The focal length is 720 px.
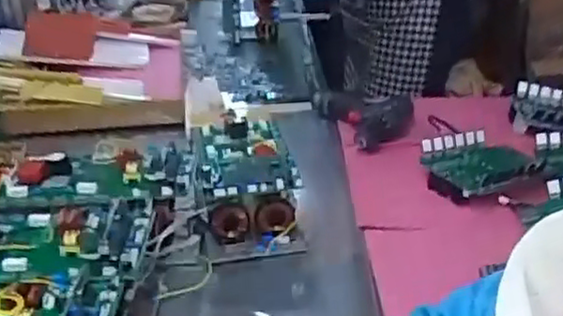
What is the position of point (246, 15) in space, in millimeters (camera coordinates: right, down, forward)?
(-85, -365, 1920)

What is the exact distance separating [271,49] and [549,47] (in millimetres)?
1412

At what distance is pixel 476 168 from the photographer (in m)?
1.160

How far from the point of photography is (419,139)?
121.5 cm

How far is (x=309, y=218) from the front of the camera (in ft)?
3.255

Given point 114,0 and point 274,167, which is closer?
point 274,167

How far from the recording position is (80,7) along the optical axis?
75.18 inches

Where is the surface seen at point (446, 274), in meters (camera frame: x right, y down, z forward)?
(0.237, 0.167, 1.003)

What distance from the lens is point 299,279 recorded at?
93.4 centimetres

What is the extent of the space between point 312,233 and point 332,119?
1.509 ft

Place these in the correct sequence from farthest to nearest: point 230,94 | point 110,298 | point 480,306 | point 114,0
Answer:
point 114,0, point 230,94, point 110,298, point 480,306

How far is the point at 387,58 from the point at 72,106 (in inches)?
29.16

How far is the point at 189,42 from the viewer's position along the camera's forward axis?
174.1cm

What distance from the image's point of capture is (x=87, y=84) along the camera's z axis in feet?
4.515

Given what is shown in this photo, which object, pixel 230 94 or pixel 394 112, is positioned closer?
pixel 394 112

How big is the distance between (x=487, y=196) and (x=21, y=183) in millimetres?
629

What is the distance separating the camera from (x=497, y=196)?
104.0cm

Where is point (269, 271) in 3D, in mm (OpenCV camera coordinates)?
(-14, 147, 925)

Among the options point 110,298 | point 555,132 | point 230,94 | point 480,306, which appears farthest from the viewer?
point 230,94

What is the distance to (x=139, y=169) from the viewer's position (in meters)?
0.927

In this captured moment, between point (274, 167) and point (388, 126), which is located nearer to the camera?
point (274, 167)

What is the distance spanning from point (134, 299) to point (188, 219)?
0.159 m

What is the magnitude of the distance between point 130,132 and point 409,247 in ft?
1.872
